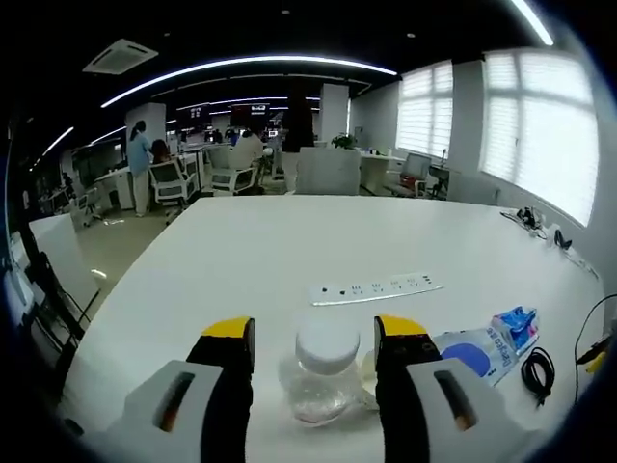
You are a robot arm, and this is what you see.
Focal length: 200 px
1. Where along the depth axis is the spot at (233,206), counting from the camera?
73 centimetres
2. quick q: the spot at (363,100) farther from cam than the white power strip at pixel (375,288)?
Yes
3. How far are the spot at (199,195) and the white table at pixel (251,241) from each other?
315 centimetres
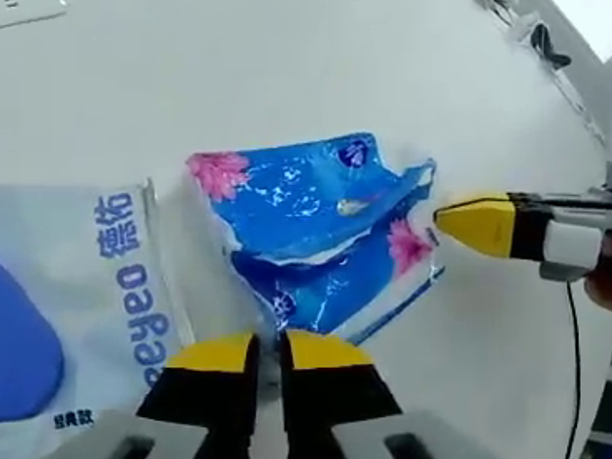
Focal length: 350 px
4. Where along the depth axis is the blue tissue pack at pixel (313,225), counting from the camera?
15 centimetres
5. quick q: the spot at (466,394) farther from cam than the spot at (248,273)?
Yes
6. How far are the blue tissue pack at pixel (313,225) and the spot at (256,280) from each other?
4 centimetres
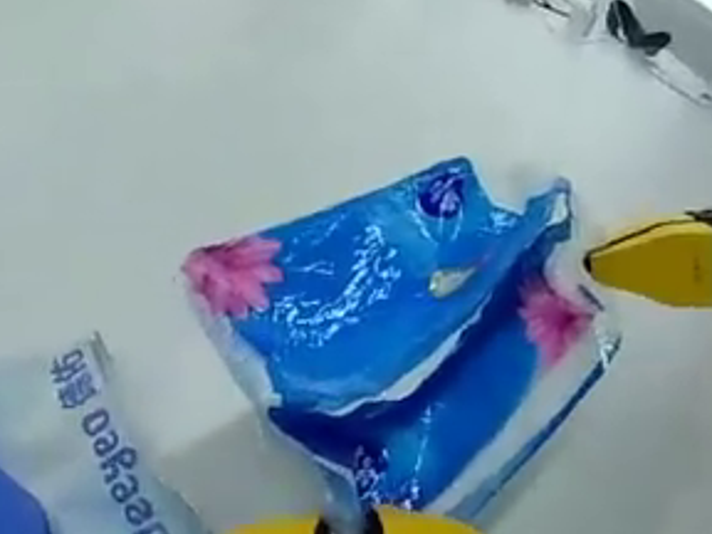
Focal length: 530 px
7. Where along the depth axis is the pale pouch at pixel (107,500), counting from the camera?
16 centimetres
8. quick q: the blue pack at pixel (396,325) farther from cam than the spot at (161,75)?
No
9. How far are the blue pack at pixel (396,325) and the spot at (161,75) from each other?
32 centimetres
